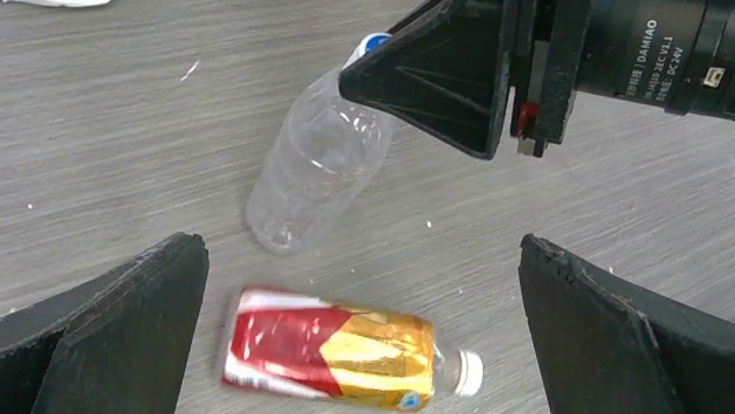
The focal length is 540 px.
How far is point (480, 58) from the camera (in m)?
0.197
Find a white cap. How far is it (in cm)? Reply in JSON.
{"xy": [472, 363], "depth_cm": 43.5}
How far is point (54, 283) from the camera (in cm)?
36.7
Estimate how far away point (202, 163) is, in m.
0.425
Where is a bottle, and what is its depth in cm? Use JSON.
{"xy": [332, 144], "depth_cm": 28.7}
